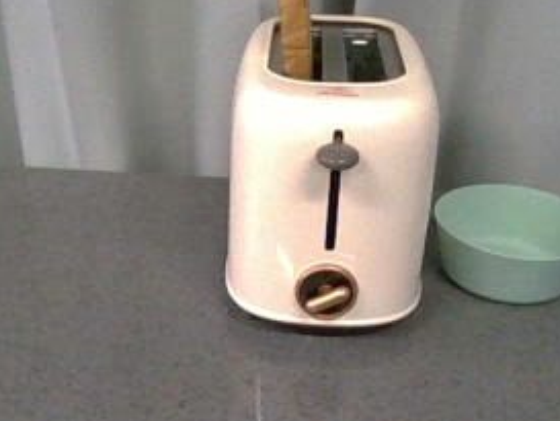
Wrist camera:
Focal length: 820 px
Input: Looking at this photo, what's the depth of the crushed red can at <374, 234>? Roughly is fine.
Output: I don't see the crushed red can anywhere in the frame.
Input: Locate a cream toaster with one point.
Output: <329, 175>
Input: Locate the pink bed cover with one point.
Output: I can't spot any pink bed cover.
